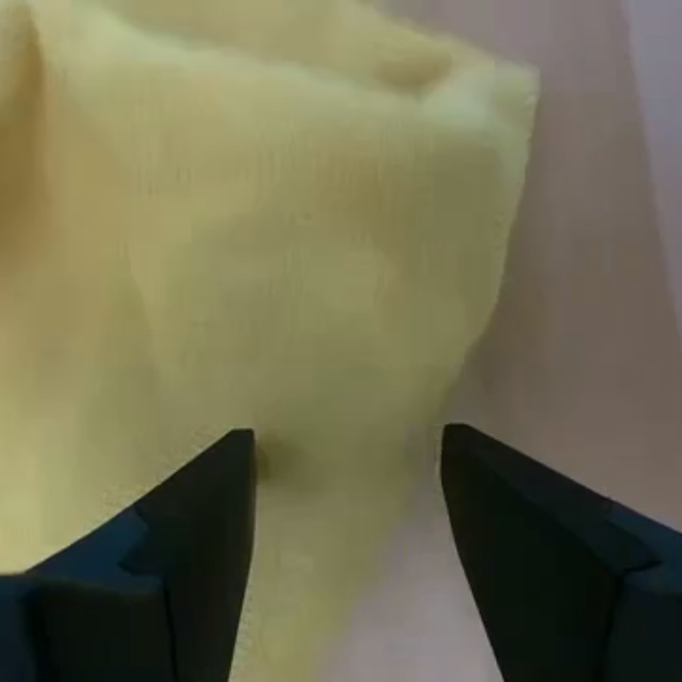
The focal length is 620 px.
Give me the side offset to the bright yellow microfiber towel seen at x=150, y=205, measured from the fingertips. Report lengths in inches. left by 1.4
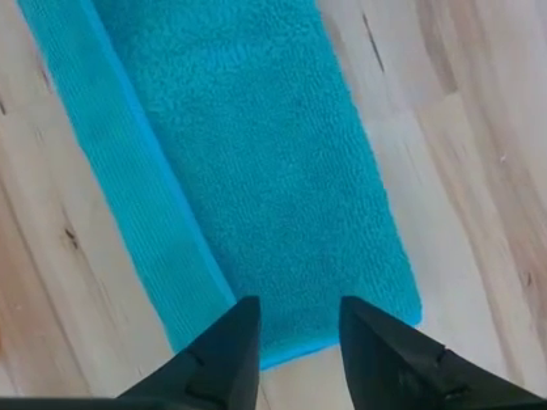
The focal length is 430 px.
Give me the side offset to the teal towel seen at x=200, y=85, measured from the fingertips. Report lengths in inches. left by 1.5
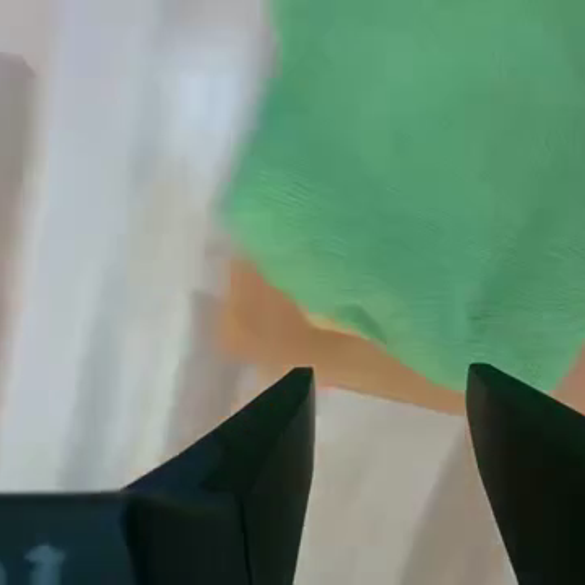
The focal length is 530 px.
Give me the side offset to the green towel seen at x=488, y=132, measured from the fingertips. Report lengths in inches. right by 1.5
